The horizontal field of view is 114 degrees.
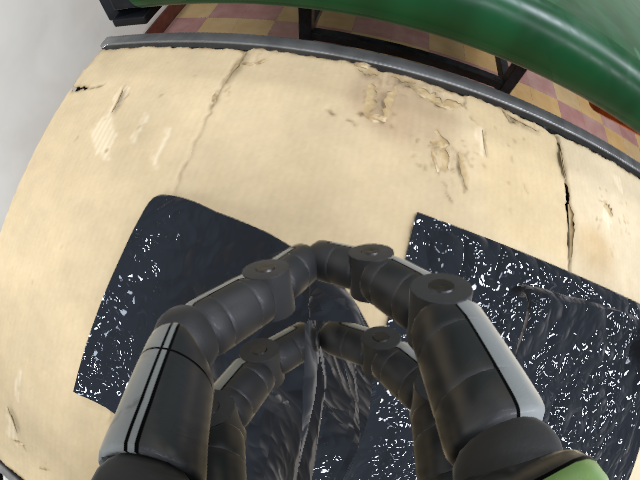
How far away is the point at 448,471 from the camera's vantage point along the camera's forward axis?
0.203ft

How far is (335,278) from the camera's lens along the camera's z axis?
0.114m

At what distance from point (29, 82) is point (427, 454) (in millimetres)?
1382

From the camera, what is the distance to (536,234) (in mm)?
259

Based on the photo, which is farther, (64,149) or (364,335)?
(64,149)

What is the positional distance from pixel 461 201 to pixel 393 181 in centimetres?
6.5

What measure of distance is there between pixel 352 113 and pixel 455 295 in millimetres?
250

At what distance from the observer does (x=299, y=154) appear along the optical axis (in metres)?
0.272

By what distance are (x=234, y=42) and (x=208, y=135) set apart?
133 millimetres

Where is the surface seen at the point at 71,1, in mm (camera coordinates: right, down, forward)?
(-951, -912, 719)

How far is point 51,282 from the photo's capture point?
0.231 m

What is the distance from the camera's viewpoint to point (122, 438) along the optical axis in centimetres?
3.8

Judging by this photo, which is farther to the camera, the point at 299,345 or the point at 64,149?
the point at 64,149

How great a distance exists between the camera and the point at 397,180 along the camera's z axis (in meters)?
0.268

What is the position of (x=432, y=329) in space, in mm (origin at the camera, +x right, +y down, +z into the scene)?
(25, 20, 67)

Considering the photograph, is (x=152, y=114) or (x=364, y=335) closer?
(x=364, y=335)

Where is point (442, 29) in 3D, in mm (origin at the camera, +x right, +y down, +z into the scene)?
(118, -203, 248)

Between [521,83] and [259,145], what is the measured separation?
1731 millimetres

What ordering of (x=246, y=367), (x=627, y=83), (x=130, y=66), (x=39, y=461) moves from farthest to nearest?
(x=130, y=66), (x=627, y=83), (x=39, y=461), (x=246, y=367)

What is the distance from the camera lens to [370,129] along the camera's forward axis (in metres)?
0.282

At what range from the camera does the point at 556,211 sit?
0.267m

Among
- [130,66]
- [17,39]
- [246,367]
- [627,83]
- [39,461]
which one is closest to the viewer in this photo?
[246,367]

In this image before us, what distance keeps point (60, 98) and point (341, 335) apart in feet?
4.648
